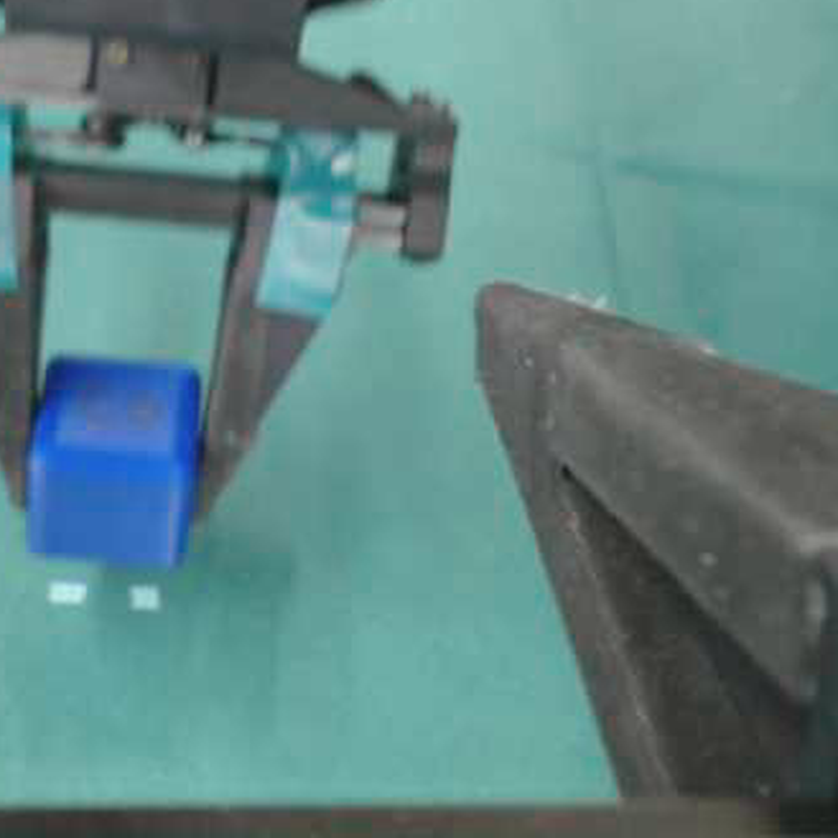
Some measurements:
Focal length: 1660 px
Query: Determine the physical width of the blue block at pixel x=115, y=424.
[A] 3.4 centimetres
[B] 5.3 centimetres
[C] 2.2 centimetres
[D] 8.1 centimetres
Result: [A]
